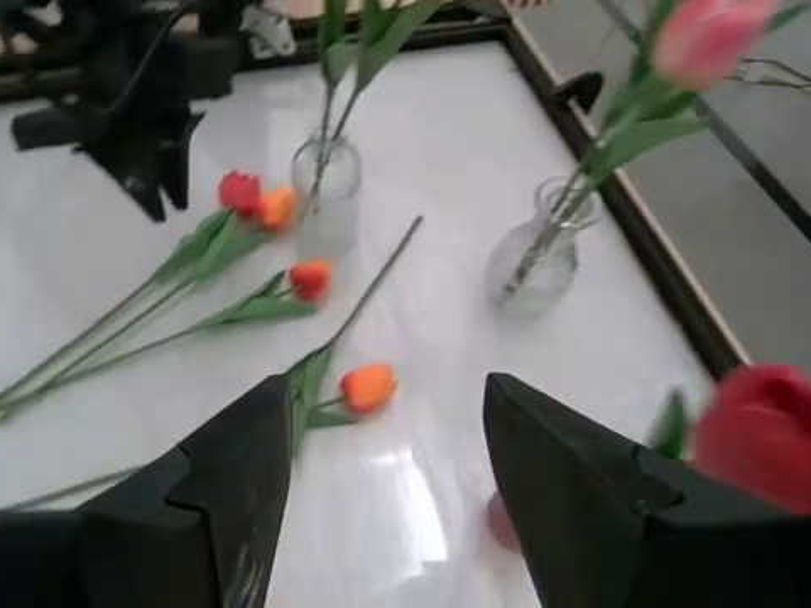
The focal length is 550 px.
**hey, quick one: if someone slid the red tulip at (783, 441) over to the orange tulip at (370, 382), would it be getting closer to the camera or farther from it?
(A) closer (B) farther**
(B)

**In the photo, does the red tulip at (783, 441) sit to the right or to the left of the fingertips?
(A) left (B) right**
(B)

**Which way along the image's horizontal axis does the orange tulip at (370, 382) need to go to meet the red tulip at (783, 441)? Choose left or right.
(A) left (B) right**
(B)

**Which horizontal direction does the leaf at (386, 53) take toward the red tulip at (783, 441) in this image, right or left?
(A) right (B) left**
(A)

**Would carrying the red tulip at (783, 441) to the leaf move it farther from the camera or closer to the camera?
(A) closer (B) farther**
(B)

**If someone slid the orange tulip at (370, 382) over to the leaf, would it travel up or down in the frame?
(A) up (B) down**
(A)

